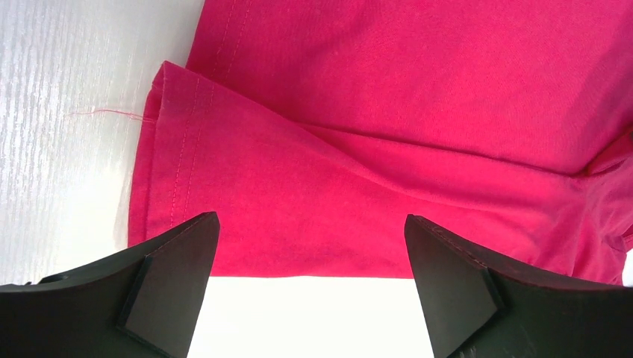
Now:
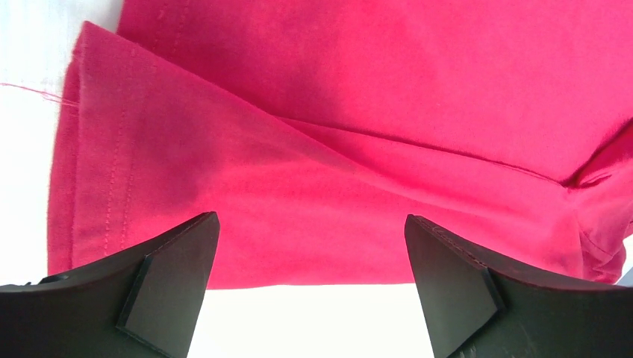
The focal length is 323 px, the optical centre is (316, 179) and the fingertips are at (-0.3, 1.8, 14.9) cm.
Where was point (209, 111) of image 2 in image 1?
[249, 122]
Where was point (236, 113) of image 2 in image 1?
[270, 124]
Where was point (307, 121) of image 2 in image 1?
[330, 127]
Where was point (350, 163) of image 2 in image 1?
[361, 165]
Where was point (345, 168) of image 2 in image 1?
[359, 170]
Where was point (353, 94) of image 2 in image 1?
[367, 104]
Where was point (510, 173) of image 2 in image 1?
[515, 169]
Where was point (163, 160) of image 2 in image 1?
[215, 163]
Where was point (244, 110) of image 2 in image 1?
[276, 121]
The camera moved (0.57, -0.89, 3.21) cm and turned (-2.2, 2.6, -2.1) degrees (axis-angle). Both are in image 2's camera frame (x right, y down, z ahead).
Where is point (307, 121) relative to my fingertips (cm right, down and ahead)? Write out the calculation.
Match in image 1: (330, 127)
Lens distortion: small, but the point shifts too little to triangulate reliably
Depth by eye ~ 16.8 cm
Right of the camera = (x - centre x) * depth / focal length = (307 - 316) * 16.8 / 323 = -0.5 cm
Down from the camera = (y - centre y) * depth / focal length = (121 - 179) * 16.8 / 323 = -3.0 cm
Offset = (right, down, depth) - fingertips = (-0.5, -3.0, 16.8) - (-0.3, 1.8, 14.9) = (-0.2, -4.8, 1.9) cm
Would closing now pinch that exact spot? no
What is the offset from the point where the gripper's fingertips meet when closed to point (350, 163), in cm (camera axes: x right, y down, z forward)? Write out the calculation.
Match in image 1: (361, 165)
Lens distortion: small
Corrected for the turn = (361, 165) rotated by (2.2, -2.6, 2.1) degrees = (347, 154)
Disparity in y = 154 - 163 = -9 px, too small to triangulate
Depth by eye ~ 18.3 cm
Right of the camera = (x - centre x) * depth / focal length = (350 - 316) * 18.3 / 323 = 1.9 cm
Down from the camera = (y - centre y) * depth / focal length = (163 - 179) * 18.3 / 323 = -0.9 cm
Offset = (right, down, depth) - fingertips = (1.9, -0.9, 18.3) - (-0.3, 1.8, 14.9) = (2.2, -2.7, 3.4) cm
Would closing now pinch that exact spot? no
